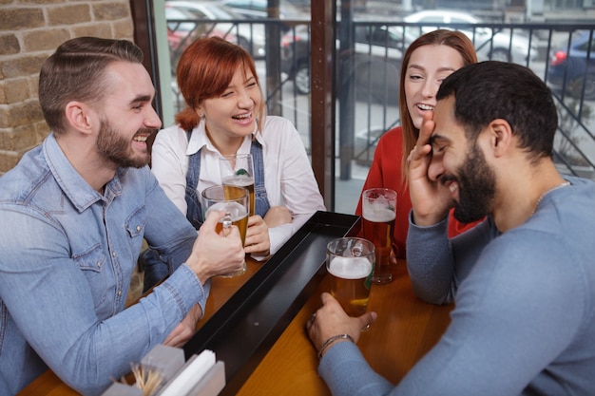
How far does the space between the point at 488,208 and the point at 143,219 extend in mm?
924

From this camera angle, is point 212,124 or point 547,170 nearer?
point 547,170

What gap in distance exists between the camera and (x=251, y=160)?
5.44ft

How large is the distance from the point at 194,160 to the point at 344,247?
0.94m

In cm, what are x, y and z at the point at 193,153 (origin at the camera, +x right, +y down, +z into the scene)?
(-38, -16, 200)

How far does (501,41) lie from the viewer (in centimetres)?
267

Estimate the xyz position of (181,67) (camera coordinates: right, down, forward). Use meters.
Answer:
(-0.42, -0.47, 2.00)

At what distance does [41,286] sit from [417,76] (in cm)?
124

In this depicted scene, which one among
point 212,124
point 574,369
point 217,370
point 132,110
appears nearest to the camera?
point 217,370

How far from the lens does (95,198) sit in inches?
51.4

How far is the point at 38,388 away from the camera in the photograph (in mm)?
1039

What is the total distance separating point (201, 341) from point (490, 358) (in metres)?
0.53

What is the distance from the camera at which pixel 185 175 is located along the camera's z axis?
6.62 feet

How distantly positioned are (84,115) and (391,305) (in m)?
0.85

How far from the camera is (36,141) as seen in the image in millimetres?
2291

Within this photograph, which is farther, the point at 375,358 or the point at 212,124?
the point at 212,124

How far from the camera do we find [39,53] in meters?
2.26

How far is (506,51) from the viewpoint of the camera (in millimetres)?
2705

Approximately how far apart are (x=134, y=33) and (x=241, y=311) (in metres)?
2.12

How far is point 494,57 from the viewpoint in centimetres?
274

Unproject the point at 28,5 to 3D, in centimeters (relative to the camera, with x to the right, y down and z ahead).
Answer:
(-108, -78, 221)

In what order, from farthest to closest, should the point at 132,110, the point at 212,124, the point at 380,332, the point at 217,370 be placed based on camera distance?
the point at 212,124 > the point at 132,110 > the point at 380,332 > the point at 217,370
